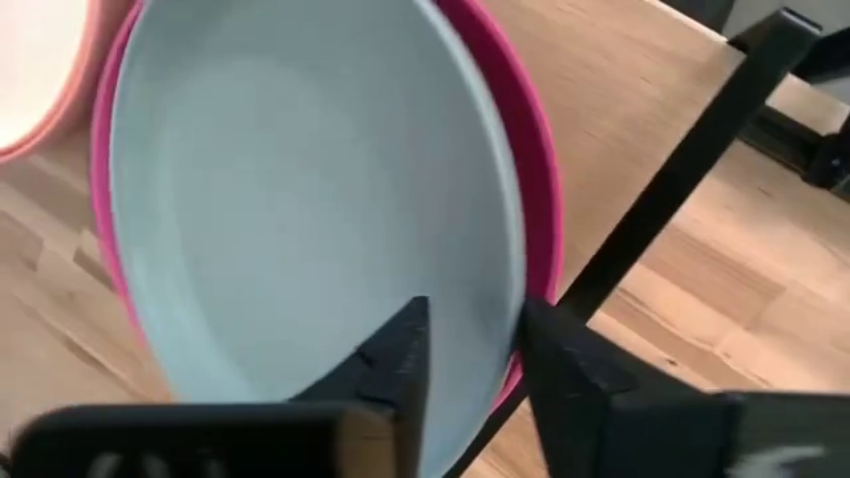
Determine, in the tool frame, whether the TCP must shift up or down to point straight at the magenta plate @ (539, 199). up
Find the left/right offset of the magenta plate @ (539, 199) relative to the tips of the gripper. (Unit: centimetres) right: 2.1
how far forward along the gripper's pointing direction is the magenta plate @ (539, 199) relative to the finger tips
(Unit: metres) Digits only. 0.028
